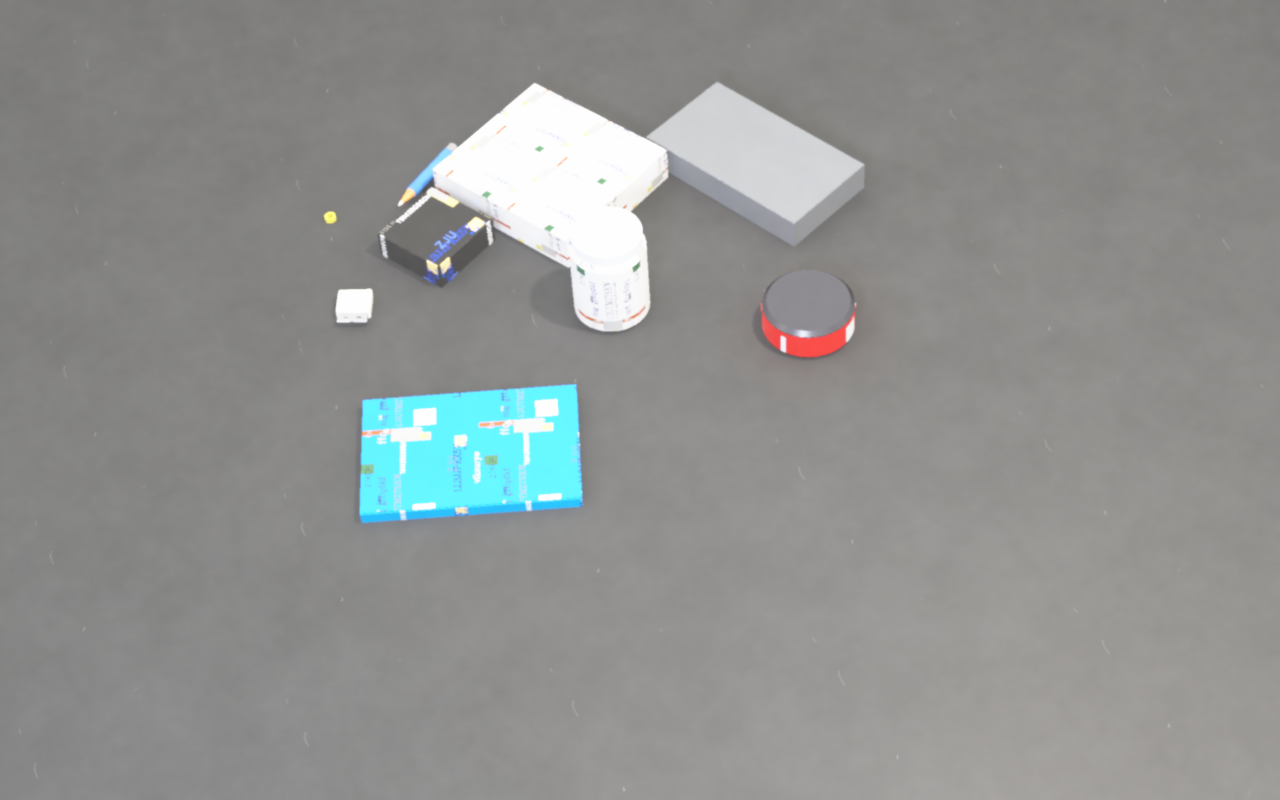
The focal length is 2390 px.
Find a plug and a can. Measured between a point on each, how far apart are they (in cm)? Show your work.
Plug: at (354, 307), depth ~ 223.1 cm
Can: at (808, 313), depth ~ 216.5 cm
Offset in the image plane ~ 41.9 cm
Depth offset = 223.1 - 216.5 = 6.6 cm
Straight-line distance = sqrt(offset in the image plane**2 + depth offset**2) = sqrt(41.9**2 + 6.6**2) = 42.4 cm
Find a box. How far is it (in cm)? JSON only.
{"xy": [549, 169], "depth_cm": 230.5}
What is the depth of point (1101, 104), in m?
2.382
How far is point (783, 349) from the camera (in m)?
2.175
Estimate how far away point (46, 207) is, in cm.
235.7
